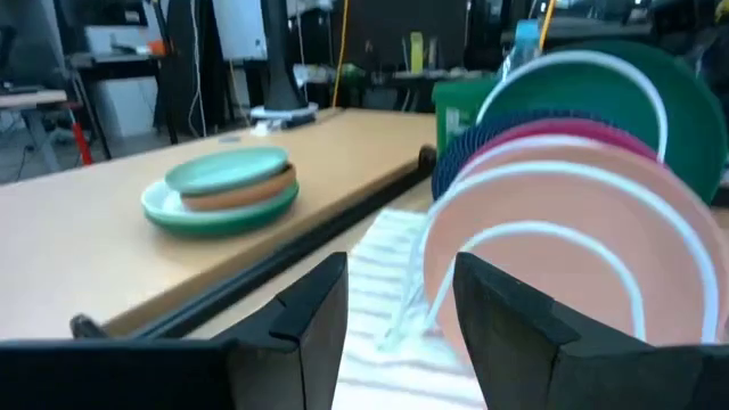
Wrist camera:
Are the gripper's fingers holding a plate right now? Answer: No, they're open and empty.
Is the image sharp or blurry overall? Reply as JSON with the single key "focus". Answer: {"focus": "blurry"}
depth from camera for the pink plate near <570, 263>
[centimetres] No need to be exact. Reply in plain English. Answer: 24 centimeters.
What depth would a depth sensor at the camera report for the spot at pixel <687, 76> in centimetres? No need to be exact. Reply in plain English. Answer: It's roughly 35 centimeters from the lens.
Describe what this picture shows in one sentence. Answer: A robot gripper faces a white dish rack holding colorful plates on a striped cloth, with a small stack of green and orange dishes on the wooden table to the left and a cluttered workspace behind.
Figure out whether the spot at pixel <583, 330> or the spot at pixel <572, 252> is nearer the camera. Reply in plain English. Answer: The spot at pixel <583, 330> is the nearer one.
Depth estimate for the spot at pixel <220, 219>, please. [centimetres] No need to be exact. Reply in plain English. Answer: Close to 53 centimeters.
